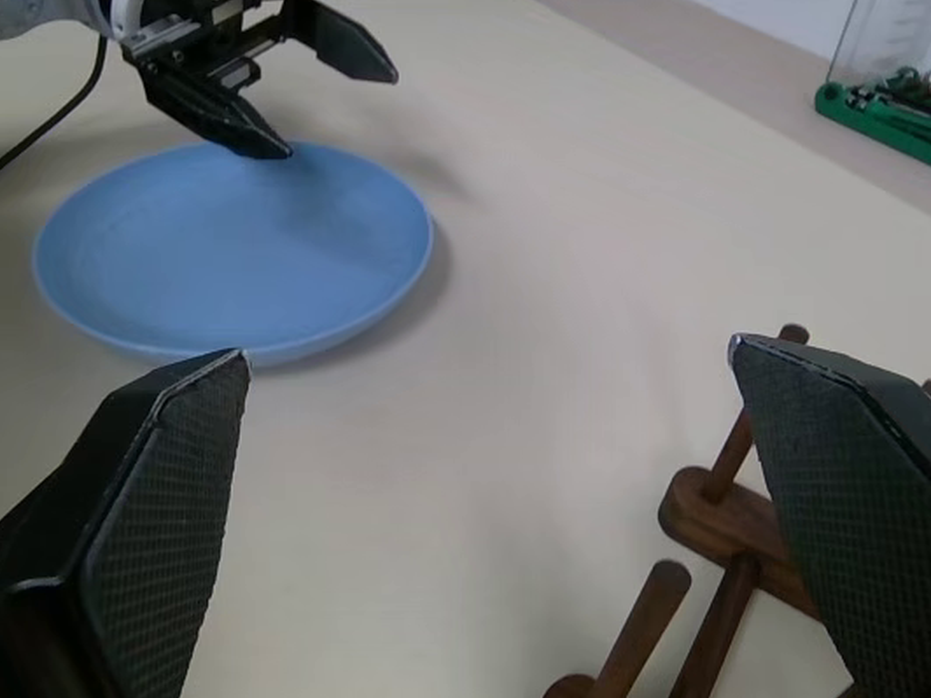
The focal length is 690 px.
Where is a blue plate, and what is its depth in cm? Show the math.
Pixel: (202, 249)
Edges: (34, 255), (429, 255)
Apparent span = 429 - 34 = 395 px
True span ≈ 19.3 cm
Distance from the camera = focal length × true span / apparent span = 690 × 19.3 / 395 = 33.7 cm
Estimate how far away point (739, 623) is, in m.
0.233
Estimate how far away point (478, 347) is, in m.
0.332
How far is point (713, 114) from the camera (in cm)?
60.5
